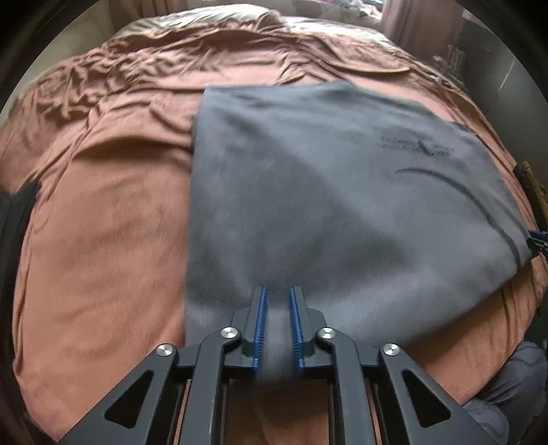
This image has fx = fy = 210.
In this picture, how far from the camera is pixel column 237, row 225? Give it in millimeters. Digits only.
139
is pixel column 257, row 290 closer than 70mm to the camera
No.
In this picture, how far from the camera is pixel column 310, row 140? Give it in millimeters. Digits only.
186
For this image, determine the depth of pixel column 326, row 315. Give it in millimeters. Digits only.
117
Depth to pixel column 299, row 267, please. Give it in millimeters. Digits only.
131
